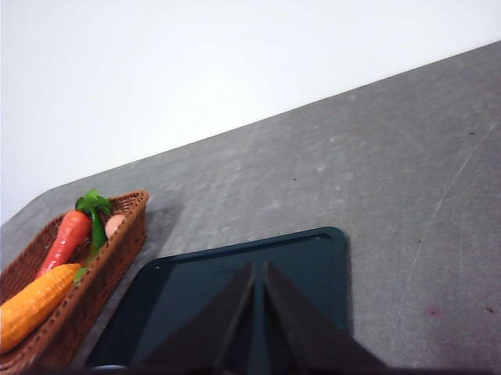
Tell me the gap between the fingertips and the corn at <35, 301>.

About 42.3 centimeters

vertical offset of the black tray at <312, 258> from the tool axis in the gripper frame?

Down 12.4 centimeters

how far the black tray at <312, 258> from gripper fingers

About 24.2 centimeters

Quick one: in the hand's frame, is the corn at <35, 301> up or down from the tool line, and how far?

Down 21.4 centimeters

